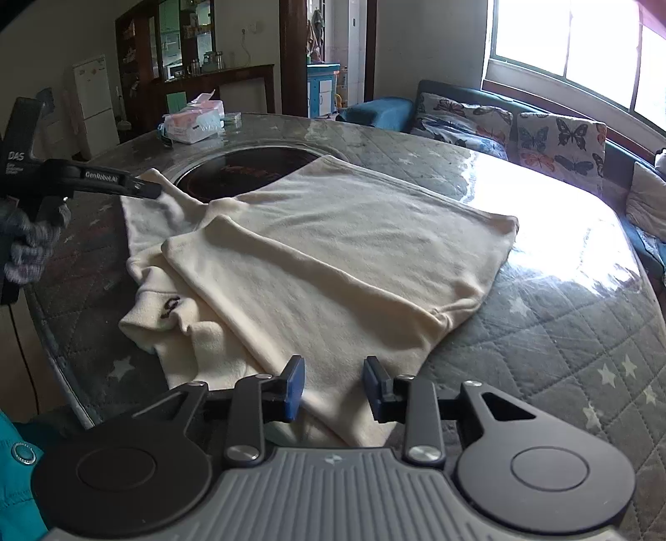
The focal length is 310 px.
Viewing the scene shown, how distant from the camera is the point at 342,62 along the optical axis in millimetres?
3512

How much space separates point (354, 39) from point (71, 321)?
476.8cm

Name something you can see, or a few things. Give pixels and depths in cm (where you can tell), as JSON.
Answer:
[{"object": "table", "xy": [561, 341], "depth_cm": 19.5}, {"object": "dark round inset", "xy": [246, 168], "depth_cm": 43.9}, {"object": "cream garment", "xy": [333, 258]}, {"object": "tissue pack", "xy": [193, 123], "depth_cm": 53.7}]

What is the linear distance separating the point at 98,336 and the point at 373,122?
4.791 feet

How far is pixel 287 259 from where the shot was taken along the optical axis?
0.238 metres

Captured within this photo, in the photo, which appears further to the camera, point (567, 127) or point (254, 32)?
point (254, 32)

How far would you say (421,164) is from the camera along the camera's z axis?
44.9 cm

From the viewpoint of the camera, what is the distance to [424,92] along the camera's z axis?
166.4 centimetres

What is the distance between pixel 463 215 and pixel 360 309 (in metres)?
0.197

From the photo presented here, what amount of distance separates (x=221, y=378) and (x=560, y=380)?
0.737ft

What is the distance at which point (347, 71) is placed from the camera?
11.823ft

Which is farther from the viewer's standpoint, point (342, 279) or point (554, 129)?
point (554, 129)

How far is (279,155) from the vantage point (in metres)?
0.476

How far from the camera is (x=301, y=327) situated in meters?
0.193

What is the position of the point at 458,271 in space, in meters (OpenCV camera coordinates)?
(0.103, -0.015, 0.243)

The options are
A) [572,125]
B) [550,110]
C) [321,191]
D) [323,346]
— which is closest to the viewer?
[323,346]

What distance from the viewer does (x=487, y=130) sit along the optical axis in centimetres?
150.1

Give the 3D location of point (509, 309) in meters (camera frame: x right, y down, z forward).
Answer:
(0.142, 0.016, 0.220)
